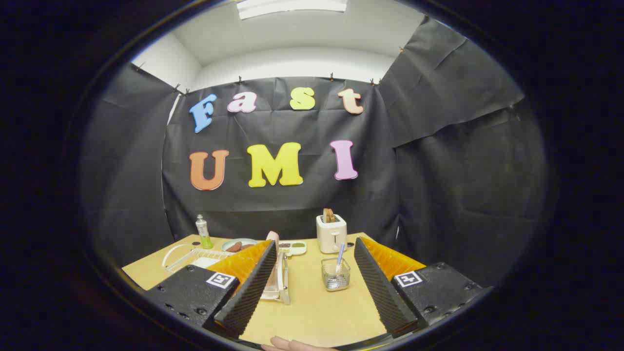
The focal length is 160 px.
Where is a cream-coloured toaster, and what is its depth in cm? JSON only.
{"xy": [331, 234], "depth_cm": 64.3}
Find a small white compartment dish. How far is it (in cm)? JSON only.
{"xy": [292, 247], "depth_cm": 71.2}
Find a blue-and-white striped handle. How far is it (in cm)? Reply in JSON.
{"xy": [340, 257], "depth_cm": 43.1}
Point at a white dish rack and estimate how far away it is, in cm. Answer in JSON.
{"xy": [279, 285], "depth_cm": 29.7}
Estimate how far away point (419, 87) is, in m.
0.619
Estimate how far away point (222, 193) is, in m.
0.894
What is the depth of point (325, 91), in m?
1.099
